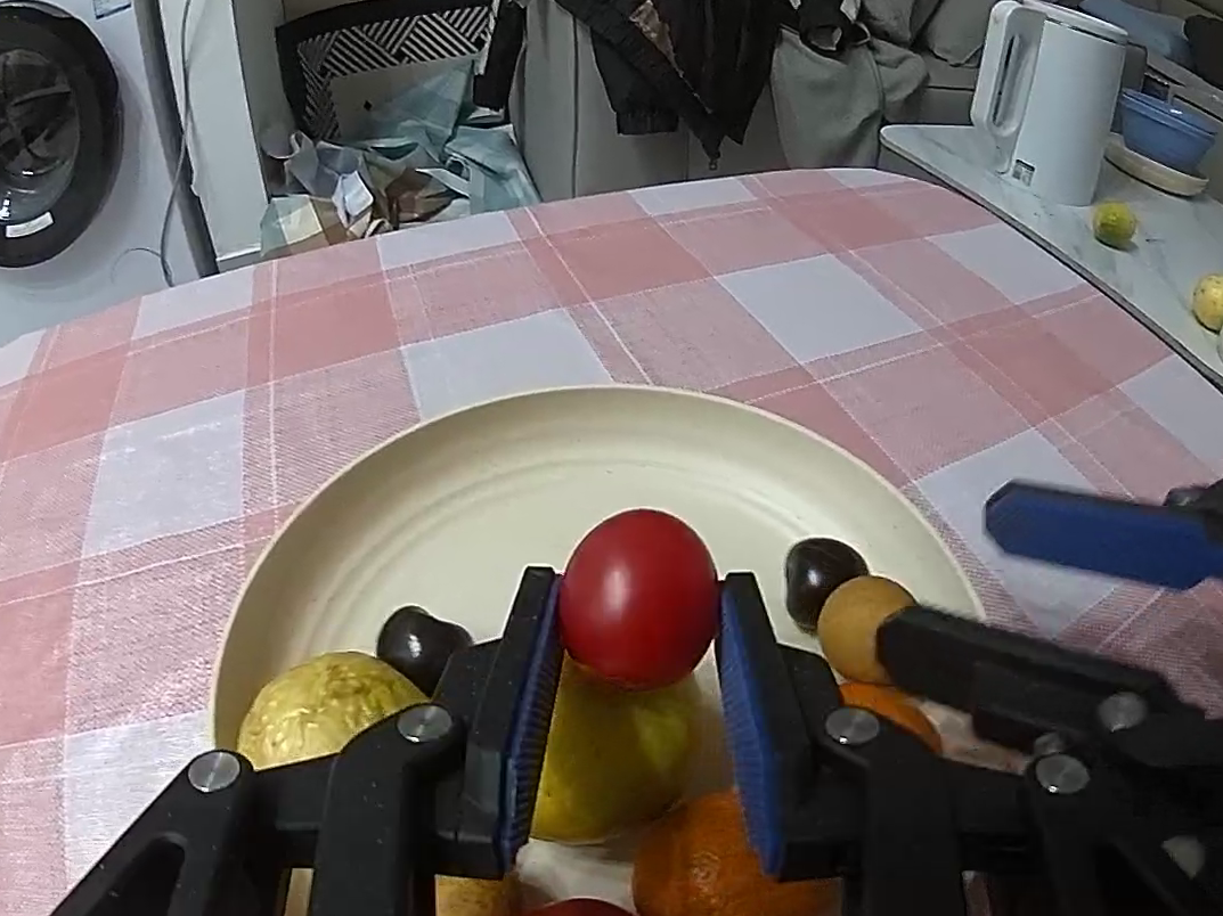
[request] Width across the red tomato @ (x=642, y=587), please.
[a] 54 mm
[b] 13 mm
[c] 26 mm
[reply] c
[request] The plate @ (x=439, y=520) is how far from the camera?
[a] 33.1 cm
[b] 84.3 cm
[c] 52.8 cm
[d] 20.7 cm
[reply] d
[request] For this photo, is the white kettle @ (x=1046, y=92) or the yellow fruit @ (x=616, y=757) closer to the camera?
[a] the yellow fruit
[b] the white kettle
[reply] a
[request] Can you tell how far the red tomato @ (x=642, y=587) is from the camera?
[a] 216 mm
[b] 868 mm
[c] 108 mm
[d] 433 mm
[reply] c
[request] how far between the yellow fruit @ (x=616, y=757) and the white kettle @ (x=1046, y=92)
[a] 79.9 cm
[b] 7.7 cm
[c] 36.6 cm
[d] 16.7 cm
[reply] a
